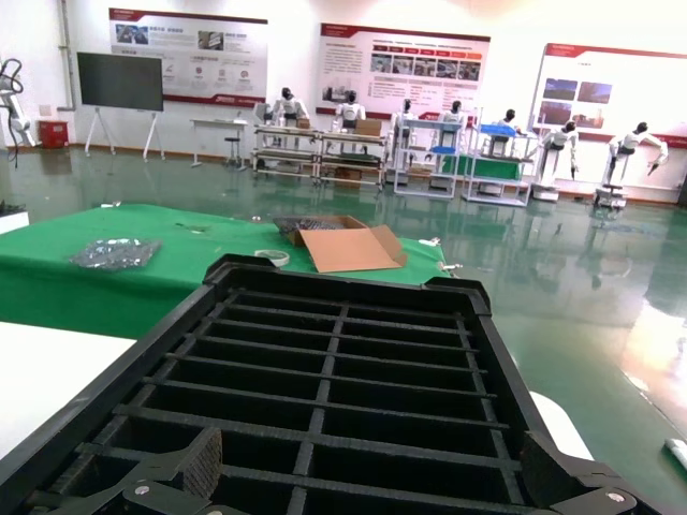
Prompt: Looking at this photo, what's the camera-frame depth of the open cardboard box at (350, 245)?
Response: Somewhere near 1.01 m.

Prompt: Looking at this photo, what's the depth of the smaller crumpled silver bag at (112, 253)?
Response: Somewhere near 0.83 m.

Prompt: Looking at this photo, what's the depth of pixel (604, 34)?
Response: Somewhere near 5.62 m.

